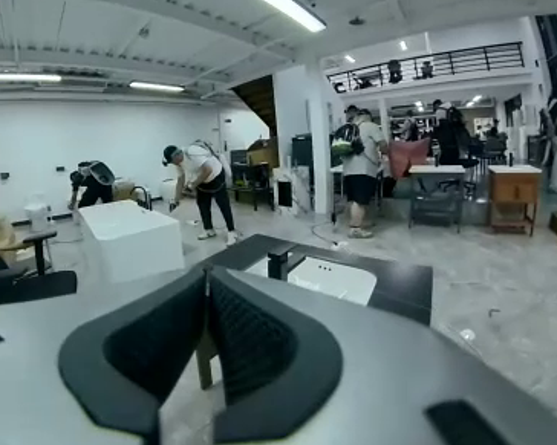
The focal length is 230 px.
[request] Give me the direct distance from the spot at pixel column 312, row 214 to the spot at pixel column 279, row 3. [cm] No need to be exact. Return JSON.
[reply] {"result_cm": 308}
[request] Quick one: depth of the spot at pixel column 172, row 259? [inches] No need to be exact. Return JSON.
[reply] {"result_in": 81}
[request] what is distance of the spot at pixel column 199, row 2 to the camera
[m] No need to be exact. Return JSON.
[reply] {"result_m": 1.64}
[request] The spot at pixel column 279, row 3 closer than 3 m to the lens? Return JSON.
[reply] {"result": true}
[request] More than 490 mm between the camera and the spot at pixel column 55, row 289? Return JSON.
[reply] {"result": true}
